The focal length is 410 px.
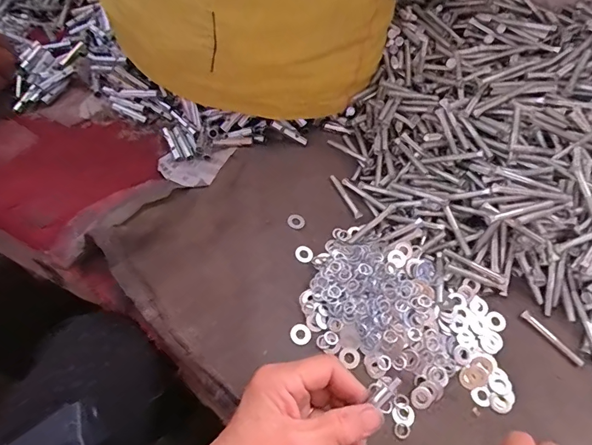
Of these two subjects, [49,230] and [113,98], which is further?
[113,98]

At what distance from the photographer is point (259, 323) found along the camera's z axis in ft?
1.123

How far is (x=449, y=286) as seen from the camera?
0.368 m

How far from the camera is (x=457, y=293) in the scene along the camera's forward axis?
36.3 cm

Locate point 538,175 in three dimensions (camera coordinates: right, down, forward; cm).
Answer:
(21.9, -4.3, 36.6)

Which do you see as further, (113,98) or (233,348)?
(113,98)

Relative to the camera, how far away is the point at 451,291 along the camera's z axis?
0.365 m

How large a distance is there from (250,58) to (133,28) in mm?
146

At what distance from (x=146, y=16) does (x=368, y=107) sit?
0.253 metres

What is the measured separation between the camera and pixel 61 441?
24.0 cm

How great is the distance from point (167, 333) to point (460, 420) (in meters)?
0.245

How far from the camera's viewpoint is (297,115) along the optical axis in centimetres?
44.5

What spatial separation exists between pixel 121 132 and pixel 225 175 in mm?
136

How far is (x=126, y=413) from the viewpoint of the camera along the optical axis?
1.025 ft

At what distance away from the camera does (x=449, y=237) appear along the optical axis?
0.385m

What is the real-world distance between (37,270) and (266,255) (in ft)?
0.800

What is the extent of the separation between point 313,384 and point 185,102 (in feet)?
1.099

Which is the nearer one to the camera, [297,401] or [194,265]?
[297,401]

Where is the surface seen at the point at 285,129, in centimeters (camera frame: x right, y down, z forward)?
(-1.1, -10.4, 45.2)

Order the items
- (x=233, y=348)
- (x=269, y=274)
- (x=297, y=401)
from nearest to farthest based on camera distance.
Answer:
(x=297, y=401), (x=233, y=348), (x=269, y=274)

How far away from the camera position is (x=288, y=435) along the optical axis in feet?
0.779

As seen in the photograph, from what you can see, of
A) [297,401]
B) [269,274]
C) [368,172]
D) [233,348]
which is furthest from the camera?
[368,172]

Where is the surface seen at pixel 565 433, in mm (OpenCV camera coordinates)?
(207, 162, 311)
